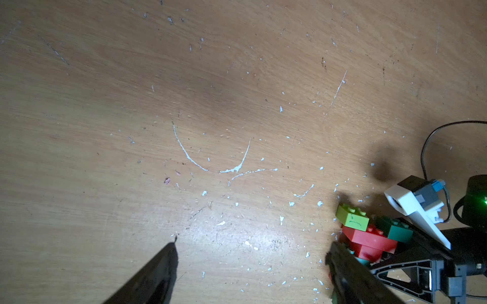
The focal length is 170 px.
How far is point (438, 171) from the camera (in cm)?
34.5
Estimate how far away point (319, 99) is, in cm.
25.7
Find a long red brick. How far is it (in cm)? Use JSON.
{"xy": [370, 238], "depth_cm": 25.9}
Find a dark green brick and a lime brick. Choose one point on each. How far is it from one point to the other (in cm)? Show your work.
Dark green brick: pixel (394, 230), depth ~ 26.0 cm
Lime brick: pixel (352, 217), depth ~ 25.5 cm
Offset in the image plane ~ 7.1 cm
Depth offset = 26.0 - 25.5 = 0.5 cm
Distance = sqrt(offset in the image plane**2 + depth offset**2) = sqrt(7.1**2 + 0.5**2) = 7.1 cm
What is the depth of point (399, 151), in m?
0.311
